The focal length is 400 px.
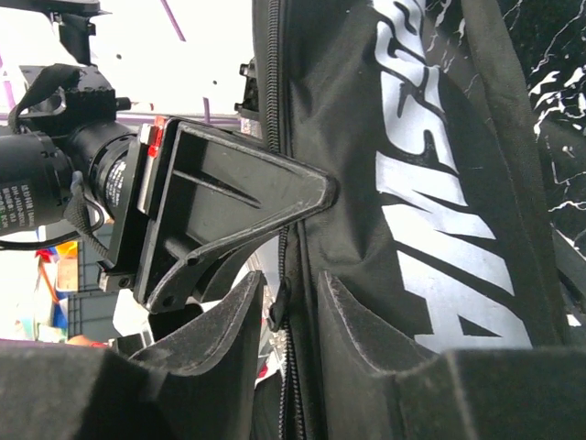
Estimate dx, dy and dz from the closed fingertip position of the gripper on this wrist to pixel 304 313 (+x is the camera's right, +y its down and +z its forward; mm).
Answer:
(5, 15, 3)

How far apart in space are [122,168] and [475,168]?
0.19 m

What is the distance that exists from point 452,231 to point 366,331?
0.315ft

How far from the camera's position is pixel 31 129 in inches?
10.05

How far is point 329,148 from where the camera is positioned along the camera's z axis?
0.17 m

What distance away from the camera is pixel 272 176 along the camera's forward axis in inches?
6.78

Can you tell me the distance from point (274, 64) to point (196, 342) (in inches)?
5.71

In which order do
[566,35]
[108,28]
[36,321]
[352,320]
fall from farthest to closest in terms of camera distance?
[36,321] > [108,28] > [566,35] > [352,320]

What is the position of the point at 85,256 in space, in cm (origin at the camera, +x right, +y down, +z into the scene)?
(-129.1, 22.5, 245.0)

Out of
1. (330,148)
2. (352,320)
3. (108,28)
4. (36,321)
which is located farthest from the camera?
(36,321)

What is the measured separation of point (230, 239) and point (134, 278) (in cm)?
6.8

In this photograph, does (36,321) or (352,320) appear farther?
(36,321)

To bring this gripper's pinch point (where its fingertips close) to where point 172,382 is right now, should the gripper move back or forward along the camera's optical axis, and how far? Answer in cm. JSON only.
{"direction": "back", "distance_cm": 10.4}

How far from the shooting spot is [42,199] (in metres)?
0.23

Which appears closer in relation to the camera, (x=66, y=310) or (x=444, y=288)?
(x=444, y=288)

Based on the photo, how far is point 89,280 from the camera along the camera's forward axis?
2.34 meters

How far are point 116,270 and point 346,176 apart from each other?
0.13 metres

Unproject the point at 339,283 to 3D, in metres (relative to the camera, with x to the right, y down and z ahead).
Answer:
(0.014, 0.020, 0.123)

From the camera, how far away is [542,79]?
0.31m

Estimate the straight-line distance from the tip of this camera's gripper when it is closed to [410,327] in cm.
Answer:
4.6

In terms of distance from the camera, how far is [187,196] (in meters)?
0.20

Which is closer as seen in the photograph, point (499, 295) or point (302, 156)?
point (499, 295)

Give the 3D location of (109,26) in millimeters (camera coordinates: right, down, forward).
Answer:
(-215, -227, 462)

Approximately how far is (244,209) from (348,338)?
0.11 meters

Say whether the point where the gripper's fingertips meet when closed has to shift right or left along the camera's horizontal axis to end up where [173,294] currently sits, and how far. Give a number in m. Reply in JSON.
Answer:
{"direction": "left", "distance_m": 0.062}

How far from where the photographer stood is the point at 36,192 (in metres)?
0.23

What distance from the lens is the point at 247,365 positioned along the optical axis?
0.303 feet
